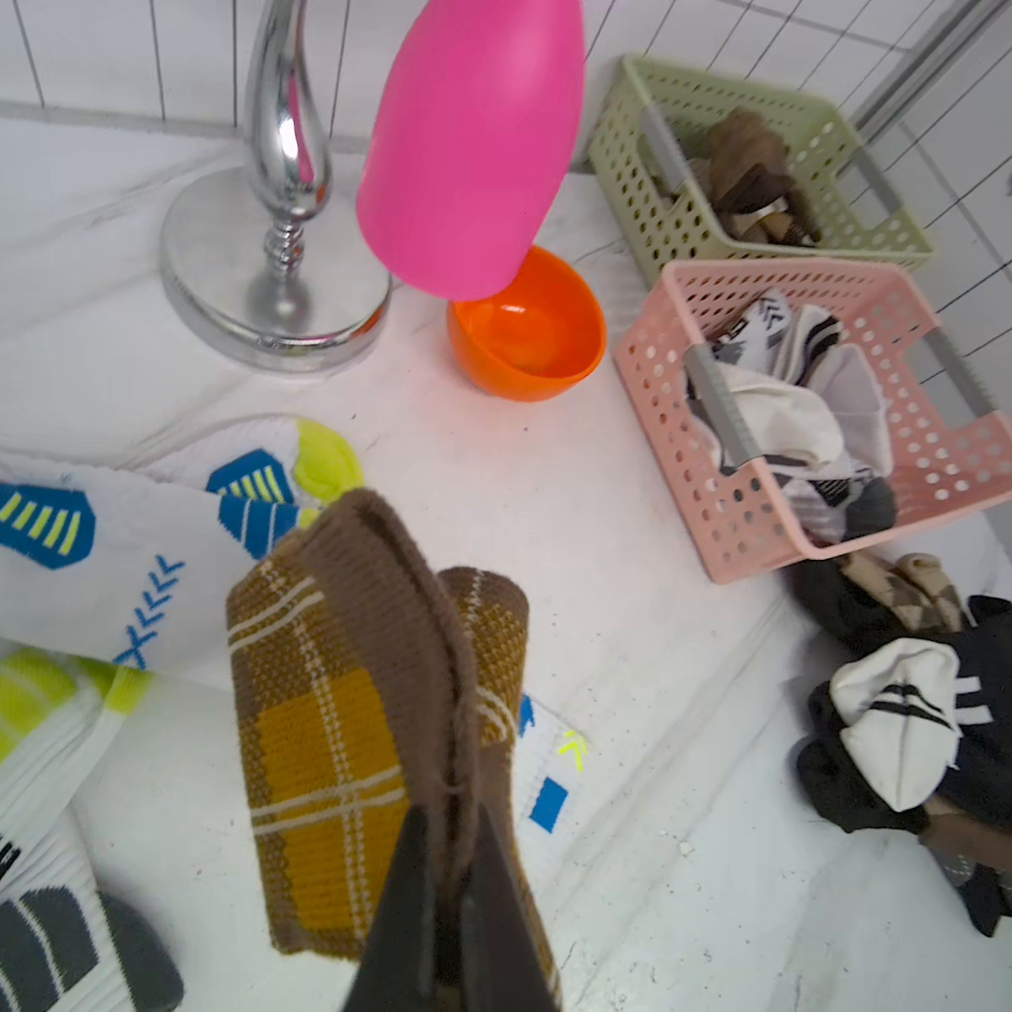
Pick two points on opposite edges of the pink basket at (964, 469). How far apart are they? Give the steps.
Actual size ≈ 21.8 cm
Edges: (760, 260), (881, 542)
Apparent size = √((881 - 760)² + (542 - 260)²) = 307 px
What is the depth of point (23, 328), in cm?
31.4
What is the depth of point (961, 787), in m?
0.339
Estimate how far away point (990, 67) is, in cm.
55.1
